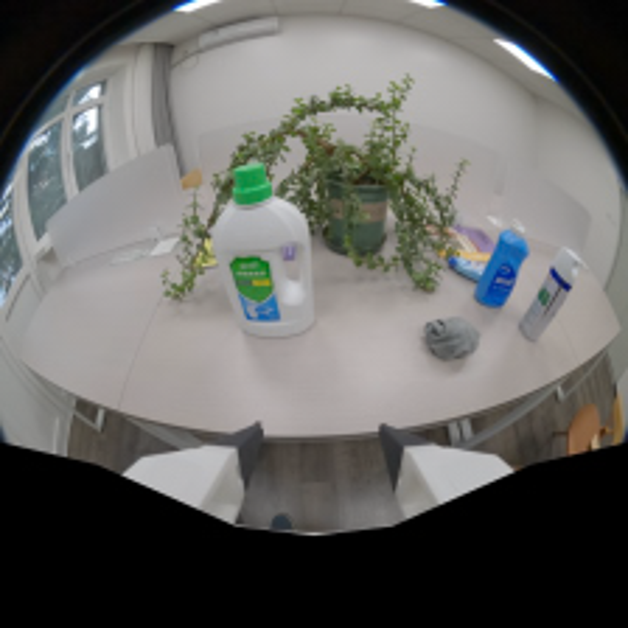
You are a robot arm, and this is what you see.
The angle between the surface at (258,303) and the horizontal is 89°.
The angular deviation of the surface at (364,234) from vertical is 1°.
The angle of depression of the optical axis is 48°.
